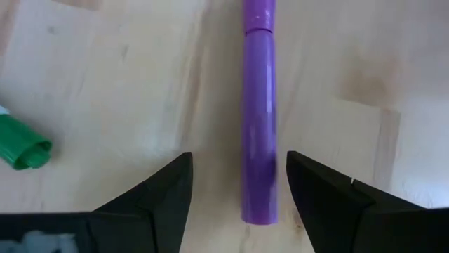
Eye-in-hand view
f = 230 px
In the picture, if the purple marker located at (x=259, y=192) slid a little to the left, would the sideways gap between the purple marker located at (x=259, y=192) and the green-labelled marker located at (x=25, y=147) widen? no
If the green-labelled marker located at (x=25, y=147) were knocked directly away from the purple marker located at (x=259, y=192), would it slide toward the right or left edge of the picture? left
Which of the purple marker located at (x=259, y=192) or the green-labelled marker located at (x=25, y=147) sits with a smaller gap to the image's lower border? the purple marker
